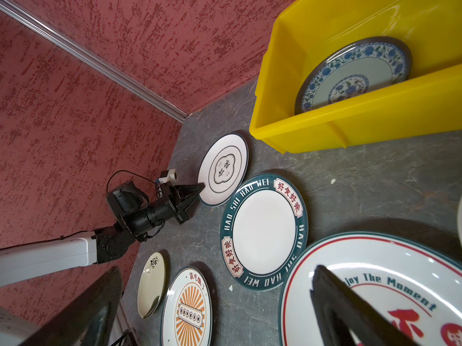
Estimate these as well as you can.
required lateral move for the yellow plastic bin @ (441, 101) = right
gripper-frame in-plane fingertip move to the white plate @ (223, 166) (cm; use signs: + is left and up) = -2, -13
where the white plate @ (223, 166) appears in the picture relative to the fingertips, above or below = above
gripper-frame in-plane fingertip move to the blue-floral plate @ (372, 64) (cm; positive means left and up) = -23, 9
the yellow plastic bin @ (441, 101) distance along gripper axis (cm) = 11
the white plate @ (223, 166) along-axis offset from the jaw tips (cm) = 39
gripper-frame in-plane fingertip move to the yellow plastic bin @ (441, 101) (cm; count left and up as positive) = -20, 6
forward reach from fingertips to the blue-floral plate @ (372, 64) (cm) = 25
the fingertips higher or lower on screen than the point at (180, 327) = higher
